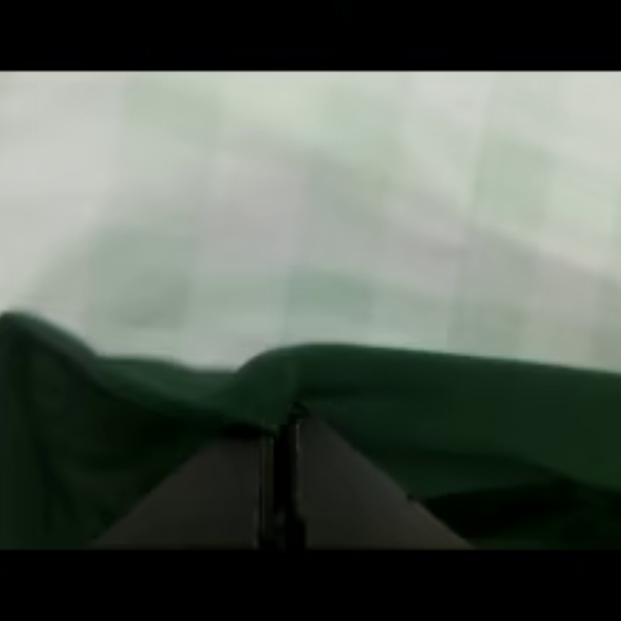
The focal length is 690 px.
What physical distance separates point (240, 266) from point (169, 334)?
0.037m

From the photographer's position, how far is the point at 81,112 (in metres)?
0.236

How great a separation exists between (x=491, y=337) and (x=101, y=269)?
0.531ft

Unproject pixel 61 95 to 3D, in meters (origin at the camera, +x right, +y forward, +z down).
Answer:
(-0.086, 0.233, -0.074)

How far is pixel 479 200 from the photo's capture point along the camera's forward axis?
286 mm

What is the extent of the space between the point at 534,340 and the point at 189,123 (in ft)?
0.560

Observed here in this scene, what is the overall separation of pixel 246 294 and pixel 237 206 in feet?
0.108

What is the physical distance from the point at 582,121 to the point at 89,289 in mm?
217

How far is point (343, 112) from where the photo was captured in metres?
0.265

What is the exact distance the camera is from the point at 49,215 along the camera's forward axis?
23.5cm

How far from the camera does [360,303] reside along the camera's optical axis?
10.72 inches

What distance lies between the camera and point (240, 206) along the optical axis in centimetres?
25.4

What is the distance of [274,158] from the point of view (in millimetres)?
258

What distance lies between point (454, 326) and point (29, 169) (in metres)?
0.174

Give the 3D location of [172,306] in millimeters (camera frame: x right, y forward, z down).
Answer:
(-50, 249, -2)

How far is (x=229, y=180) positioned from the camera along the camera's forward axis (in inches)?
9.94

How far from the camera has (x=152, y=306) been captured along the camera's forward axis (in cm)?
24.7

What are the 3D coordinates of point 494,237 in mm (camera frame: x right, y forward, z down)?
(77, 289, -30)
